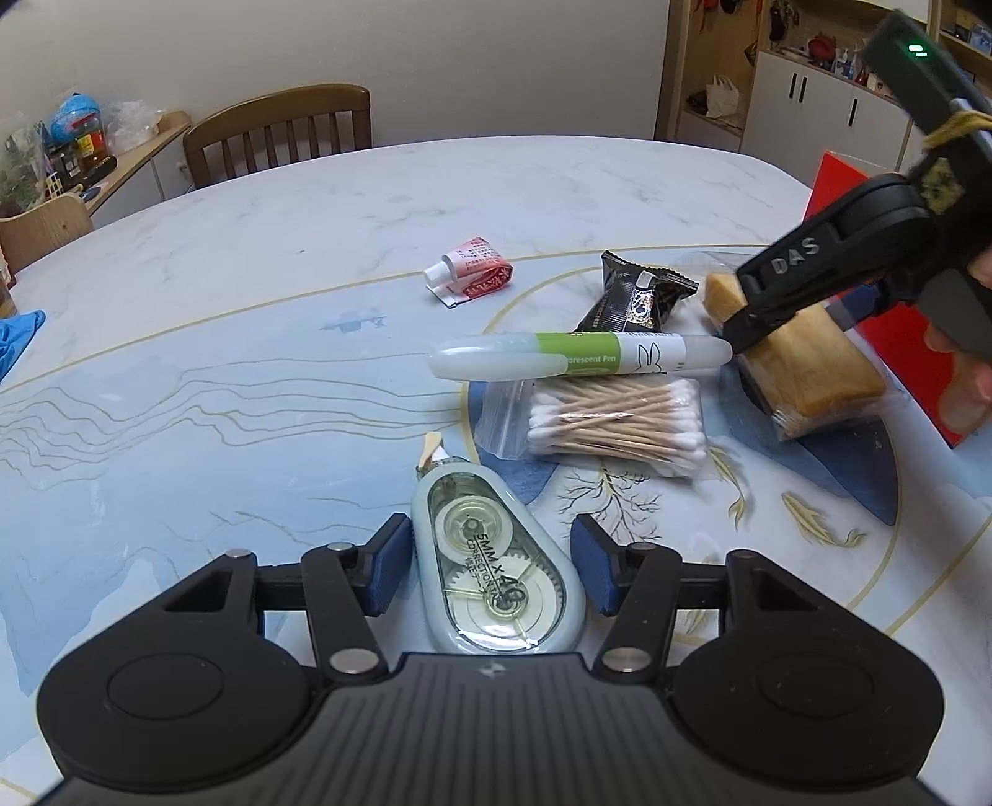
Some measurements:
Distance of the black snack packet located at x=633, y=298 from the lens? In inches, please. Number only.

8.5

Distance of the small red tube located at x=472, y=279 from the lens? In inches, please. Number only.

10.1

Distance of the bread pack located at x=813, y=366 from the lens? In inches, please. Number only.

7.0

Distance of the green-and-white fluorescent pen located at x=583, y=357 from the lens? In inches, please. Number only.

7.1

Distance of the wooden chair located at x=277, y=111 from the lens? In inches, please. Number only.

31.8

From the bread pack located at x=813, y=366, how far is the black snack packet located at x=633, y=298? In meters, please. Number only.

0.095

